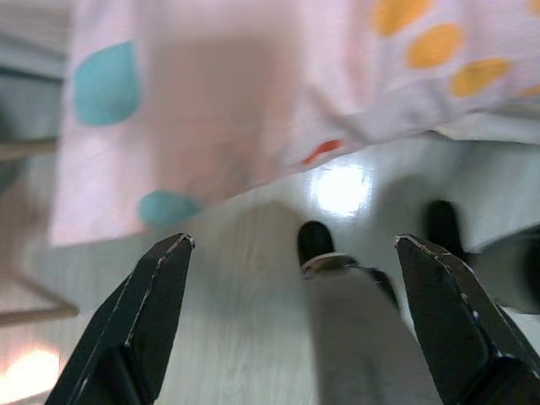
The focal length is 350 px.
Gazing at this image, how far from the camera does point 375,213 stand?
2.130 feet

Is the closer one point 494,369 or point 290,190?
point 494,369

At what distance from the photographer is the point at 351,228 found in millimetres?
654

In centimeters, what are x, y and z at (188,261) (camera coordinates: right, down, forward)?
(-2.7, 1.9, 10.8)

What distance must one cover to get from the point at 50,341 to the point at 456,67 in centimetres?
84.0

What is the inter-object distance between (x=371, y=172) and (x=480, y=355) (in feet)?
1.978

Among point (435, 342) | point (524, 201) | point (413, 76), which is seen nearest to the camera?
point (435, 342)

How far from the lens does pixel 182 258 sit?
10.2 centimetres

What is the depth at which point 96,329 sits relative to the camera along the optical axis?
69mm

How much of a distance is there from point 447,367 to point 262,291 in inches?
24.14

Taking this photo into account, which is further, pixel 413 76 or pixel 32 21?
pixel 32 21

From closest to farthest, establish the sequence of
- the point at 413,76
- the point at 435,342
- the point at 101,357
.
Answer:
the point at 101,357, the point at 435,342, the point at 413,76

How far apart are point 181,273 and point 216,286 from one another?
0.605 meters

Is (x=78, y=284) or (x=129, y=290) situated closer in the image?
(x=129, y=290)

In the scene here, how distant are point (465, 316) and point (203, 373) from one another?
0.718 m

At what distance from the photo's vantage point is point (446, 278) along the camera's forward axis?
84mm

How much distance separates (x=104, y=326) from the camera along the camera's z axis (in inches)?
2.74

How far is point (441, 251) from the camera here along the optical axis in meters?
0.093

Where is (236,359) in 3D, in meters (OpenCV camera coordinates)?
(-0.072, 0.315, 0.683)

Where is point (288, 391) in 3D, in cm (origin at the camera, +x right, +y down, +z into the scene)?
(3.2, 37.6, 67.7)

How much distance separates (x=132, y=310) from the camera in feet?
0.238

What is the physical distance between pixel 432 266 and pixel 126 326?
2.98 inches

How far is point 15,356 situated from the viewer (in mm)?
712
